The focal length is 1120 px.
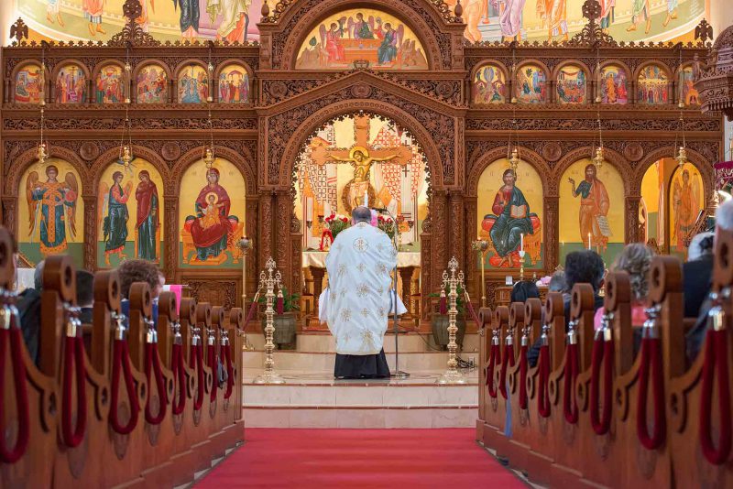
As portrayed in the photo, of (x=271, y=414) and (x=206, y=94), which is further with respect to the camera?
(x=206, y=94)

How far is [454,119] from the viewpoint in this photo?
61.7 ft

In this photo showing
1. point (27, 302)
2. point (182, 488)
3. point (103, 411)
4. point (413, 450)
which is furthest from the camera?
point (413, 450)

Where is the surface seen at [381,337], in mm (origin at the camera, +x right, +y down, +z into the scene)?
(189, 1160, 13945)

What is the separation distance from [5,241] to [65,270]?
0.81m

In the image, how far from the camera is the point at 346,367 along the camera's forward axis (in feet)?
45.5

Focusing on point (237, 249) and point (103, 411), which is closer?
point (103, 411)

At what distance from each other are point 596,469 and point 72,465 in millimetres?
2648

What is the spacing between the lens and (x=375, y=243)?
13797 millimetres

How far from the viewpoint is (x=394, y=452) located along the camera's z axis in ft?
29.3

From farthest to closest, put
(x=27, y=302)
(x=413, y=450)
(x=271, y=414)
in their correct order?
(x=271, y=414) > (x=413, y=450) > (x=27, y=302)

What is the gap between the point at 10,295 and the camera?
3.95 metres

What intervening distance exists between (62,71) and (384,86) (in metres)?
5.54

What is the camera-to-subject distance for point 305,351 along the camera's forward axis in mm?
17391

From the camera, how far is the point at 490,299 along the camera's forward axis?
18.9m

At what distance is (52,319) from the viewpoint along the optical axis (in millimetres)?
4539

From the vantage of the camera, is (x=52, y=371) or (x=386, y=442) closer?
(x=52, y=371)

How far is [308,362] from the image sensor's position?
16.3 meters

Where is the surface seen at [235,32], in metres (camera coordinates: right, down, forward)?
(-2.76, -4.45, 23.45)

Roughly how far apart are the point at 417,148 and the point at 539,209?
7.68ft

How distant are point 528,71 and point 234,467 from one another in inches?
503

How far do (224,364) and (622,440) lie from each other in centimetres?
507

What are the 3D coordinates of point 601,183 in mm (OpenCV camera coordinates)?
(4055, -1051, 19297)
